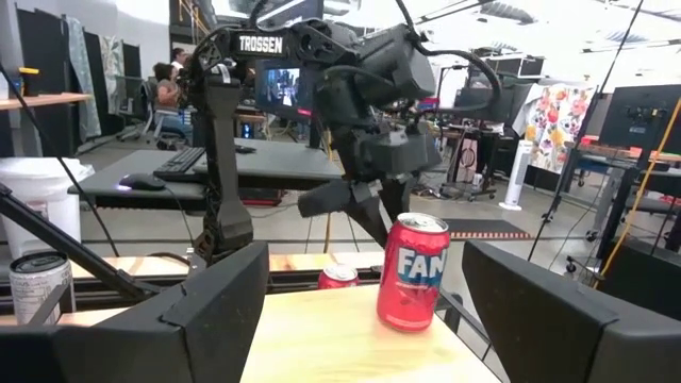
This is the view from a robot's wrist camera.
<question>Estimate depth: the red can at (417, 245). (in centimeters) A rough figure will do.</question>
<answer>It's about 36 cm away.</answer>
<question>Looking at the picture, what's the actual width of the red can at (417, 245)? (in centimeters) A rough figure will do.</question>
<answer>It measures about 6 cm.</answer>
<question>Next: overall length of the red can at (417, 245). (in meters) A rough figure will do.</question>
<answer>That's around 0.13 m.</answer>
